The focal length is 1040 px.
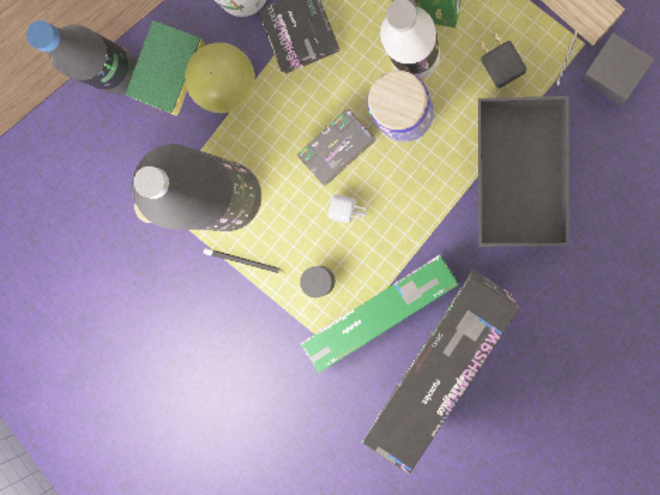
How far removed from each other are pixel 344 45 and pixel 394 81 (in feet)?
0.531

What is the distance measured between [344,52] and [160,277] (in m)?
0.365

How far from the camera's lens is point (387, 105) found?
3.784ft

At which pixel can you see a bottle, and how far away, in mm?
(195, 191), 1054 mm

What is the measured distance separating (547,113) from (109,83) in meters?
0.531

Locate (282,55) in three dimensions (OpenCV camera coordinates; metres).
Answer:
(-0.057, -0.233, 1.273)

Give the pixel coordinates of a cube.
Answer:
(616, 69)

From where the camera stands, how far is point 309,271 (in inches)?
49.64

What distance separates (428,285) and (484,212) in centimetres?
11.6

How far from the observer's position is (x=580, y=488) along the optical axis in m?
1.252

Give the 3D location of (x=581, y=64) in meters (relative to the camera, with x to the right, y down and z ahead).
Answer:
(0.303, -0.220, 1.250)

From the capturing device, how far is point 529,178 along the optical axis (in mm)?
1255

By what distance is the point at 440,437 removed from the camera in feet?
4.186

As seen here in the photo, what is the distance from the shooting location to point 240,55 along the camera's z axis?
125.1 cm

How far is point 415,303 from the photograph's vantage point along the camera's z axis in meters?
1.242

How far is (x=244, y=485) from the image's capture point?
1312mm
